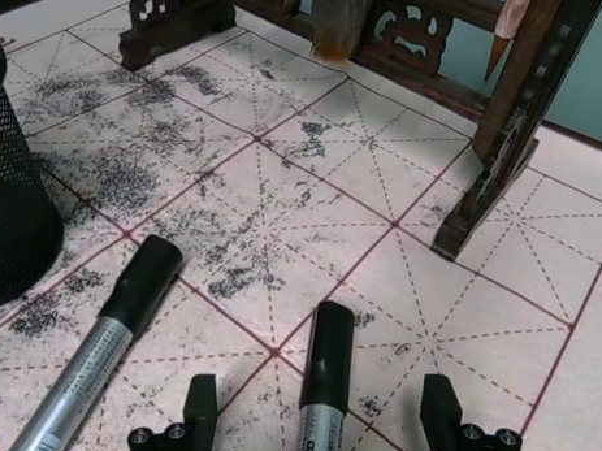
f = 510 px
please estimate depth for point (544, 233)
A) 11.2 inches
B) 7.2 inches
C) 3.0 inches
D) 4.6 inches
A
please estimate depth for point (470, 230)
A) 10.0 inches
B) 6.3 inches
A
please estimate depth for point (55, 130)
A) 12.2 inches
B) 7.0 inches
A
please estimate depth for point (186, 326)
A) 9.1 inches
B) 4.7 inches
A
